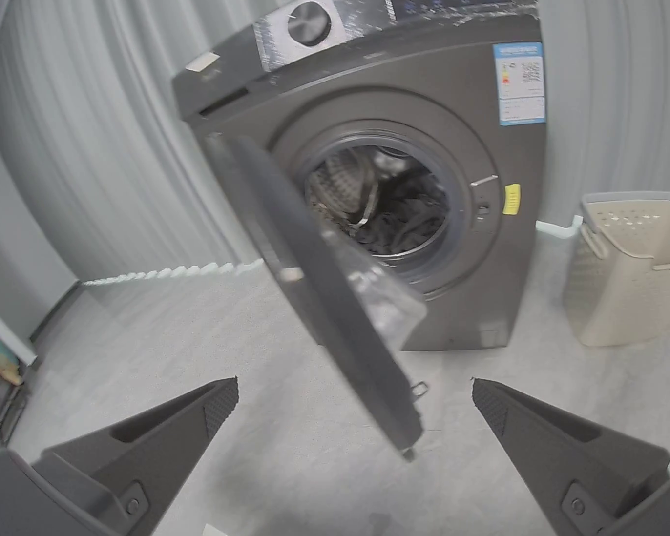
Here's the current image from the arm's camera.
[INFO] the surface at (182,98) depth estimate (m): 0.362
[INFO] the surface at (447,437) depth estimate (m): 0.516
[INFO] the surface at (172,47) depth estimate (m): 0.687
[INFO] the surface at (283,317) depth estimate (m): 1.029
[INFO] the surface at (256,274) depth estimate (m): 1.354
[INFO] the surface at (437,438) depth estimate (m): 0.522
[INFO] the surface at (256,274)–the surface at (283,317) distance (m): 0.426
